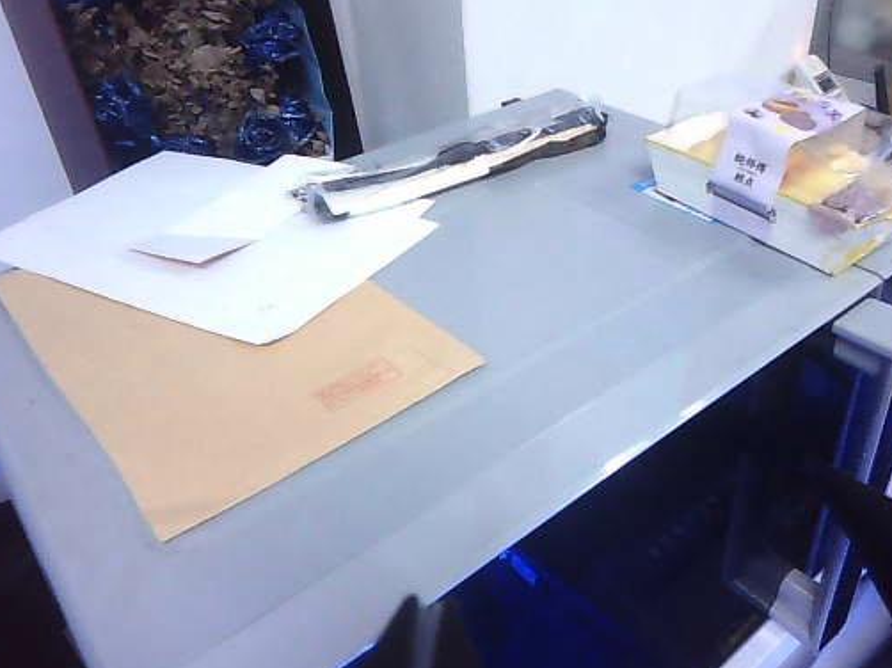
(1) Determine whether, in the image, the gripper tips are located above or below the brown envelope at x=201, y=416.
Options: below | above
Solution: below
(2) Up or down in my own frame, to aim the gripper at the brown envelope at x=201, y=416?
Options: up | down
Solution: down
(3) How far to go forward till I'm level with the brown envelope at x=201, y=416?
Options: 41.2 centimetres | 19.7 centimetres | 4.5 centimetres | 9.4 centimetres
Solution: 19.7 centimetres
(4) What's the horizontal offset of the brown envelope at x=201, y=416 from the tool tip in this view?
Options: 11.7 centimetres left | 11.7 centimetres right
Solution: 11.7 centimetres left
